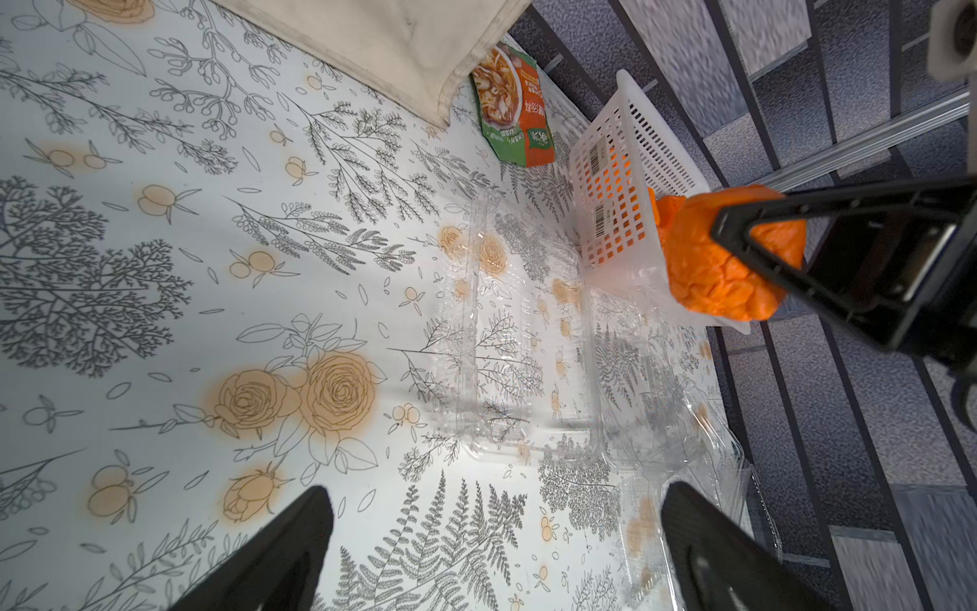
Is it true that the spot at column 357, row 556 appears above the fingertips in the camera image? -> No.
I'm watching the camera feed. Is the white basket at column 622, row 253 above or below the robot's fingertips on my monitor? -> Above.
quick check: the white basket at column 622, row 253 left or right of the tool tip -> Right.
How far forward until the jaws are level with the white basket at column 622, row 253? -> Around 27.3 centimetres.
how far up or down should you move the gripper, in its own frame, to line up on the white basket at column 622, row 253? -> Down: 2.8 centimetres.
